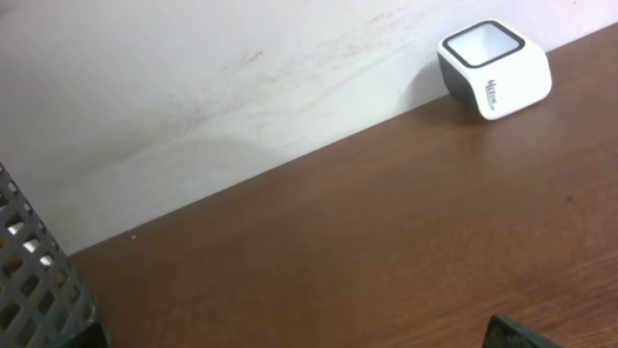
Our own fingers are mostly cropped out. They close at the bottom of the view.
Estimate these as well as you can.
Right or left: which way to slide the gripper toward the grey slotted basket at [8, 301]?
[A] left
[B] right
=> [A] left
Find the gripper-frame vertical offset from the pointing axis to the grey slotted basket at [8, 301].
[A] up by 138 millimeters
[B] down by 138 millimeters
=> [B] down by 138 millimeters
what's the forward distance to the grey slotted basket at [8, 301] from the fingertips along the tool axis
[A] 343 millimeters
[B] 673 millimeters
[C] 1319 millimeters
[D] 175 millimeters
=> [D] 175 millimeters
